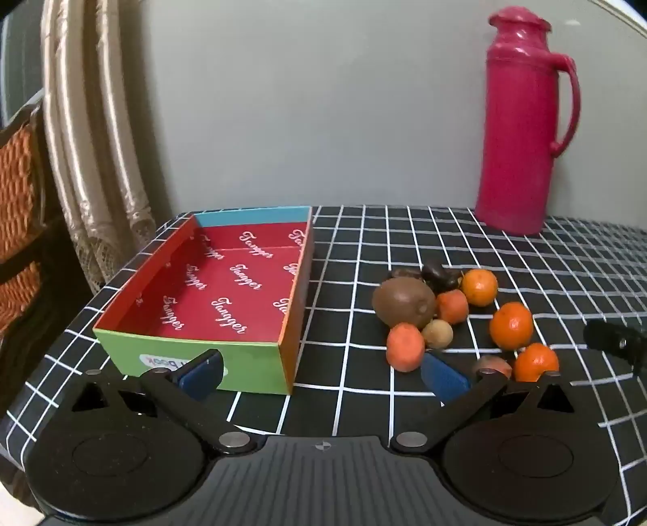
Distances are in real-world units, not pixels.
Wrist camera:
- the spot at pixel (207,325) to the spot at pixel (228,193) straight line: 39 centimetres
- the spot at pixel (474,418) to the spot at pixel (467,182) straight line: 54 centimetres
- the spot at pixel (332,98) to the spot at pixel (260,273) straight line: 34 centimetres
